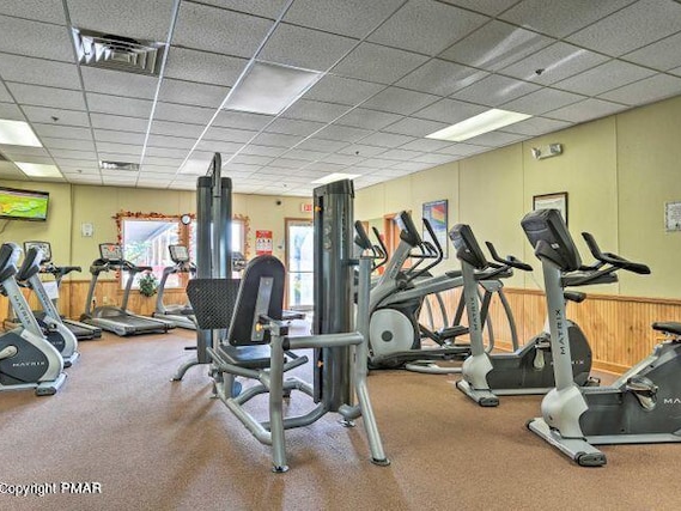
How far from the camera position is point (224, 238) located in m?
4.27

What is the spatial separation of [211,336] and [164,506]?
232cm

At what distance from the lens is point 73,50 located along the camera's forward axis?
3358 millimetres

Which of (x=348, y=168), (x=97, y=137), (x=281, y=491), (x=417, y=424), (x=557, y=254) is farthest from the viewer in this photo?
(x=348, y=168)

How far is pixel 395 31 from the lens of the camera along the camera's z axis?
3168mm

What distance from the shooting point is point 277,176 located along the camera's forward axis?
327 inches

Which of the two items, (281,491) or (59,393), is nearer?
(281,491)

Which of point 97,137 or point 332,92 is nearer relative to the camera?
point 332,92

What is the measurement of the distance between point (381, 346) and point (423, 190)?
12.4ft

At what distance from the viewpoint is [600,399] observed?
2.91 m

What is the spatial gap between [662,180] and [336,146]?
3.73 metres

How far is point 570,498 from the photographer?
2253 mm

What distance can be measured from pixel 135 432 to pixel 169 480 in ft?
2.72

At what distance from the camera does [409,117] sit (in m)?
5.05

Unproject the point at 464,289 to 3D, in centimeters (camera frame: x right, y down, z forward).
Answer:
(111, 30, 406)

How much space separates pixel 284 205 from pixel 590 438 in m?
8.65

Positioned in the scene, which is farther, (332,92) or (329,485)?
(332,92)

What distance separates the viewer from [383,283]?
4961mm

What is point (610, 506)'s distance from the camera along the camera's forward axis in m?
2.19

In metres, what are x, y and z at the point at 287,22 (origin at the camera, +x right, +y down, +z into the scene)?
(-0.35, -1.55, 3.01)

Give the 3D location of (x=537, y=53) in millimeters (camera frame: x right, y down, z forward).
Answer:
(1503, -1541, 3492)

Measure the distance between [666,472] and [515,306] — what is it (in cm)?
372

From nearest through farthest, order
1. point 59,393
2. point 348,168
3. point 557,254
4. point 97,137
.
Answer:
point 557,254 → point 59,393 → point 97,137 → point 348,168
